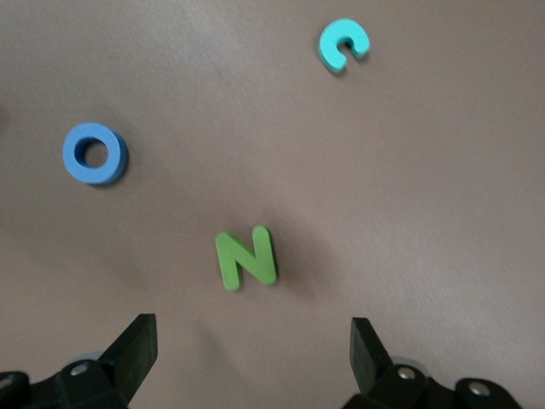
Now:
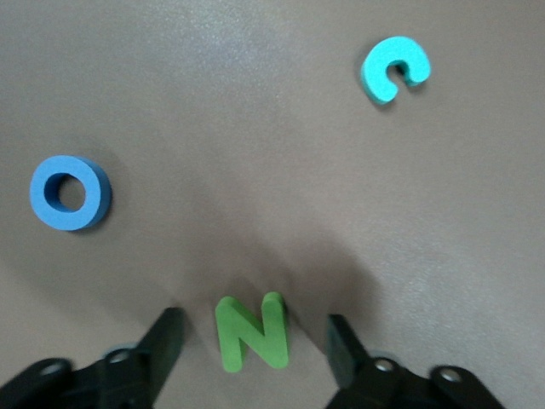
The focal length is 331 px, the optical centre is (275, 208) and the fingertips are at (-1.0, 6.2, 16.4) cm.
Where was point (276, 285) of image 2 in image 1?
[264, 220]
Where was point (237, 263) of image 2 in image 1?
[231, 204]
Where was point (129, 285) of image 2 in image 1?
[143, 228]
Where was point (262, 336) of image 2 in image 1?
[254, 258]
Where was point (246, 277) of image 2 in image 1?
[239, 215]
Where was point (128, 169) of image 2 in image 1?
[141, 135]
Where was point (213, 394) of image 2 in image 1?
[217, 311]
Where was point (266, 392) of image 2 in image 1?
[260, 307]
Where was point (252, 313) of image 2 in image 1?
[245, 240]
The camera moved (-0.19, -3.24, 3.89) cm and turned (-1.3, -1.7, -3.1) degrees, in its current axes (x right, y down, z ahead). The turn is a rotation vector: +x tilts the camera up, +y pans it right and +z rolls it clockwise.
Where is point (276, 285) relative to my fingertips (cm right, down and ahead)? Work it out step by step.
Match in image 1: (264, 220)
Lens distortion: small
With the camera's turn undone = (264, 220) rotated by (1.3, 1.7, 3.1) degrees = (273, 212)
Parallax in y = 212 − 285 = -73 px
Pixels from centre = 212 − 208 = 4 px
Depth = (focal length × move down − pixels from centre × move ahead) ÷ parallax = (331 × (-3.24) − 4 × 3.89) ÷ (-73) = (-1072.44 − 15.56) ÷ (-73) = -1088 ÷ (-73) = 14.9 cm
Right of the camera = (x − centre x) × depth ÷ focal length = (276 − 275) × 14.9 ÷ 331 = 0.0 cm
Down from the camera = (y − centre y) × depth ÷ focal length = (285 − 208) × 14.9 ÷ 331 = 3.5 cm
From the fingertips = (right, down, depth) − fingertips = (0.0, 3.5, 14.9) − (-1.0, 6.2, 16.4) = (1.0, -2.7, -1.5) cm
Is that point where the fingertips would close? no
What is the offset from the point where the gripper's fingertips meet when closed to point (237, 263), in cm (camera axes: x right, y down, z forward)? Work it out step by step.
Match in image 1: (231, 204)
Lens distortion: small
With the camera's turn undone = (231, 204) rotated by (1.3, 1.7, 3.1) degrees = (241, 194)
Parallax in y = 194 − 263 = -69 px
Pixels from centre = 194 − 208 = -14 px
Depth = (focal length × move down − pixels from centre × move ahead) ÷ parallax = (331 × (-3.24) − (-14) × 3.89) ÷ (-69) = (-1072.44 − (-54.46)) ÷ (-69) = -1017.98 ÷ (-69) = 14.8 cm
Right of the camera = (x − centre x) × depth ÷ focal length = (237 − 275) × 14.8 ÷ 331 = -1.7 cm
Down from the camera = (y − centre y) × depth ÷ focal length = (263 − 208) × 14.8 ÷ 331 = 2.5 cm
From the fingertips = (right, down, depth) − fingertips = (-1.7, 2.5, 14.8) − (-1.0, 6.2, 16.4) = (-0.7, -3.7, -1.6) cm
Is that point where the fingertips would close? no
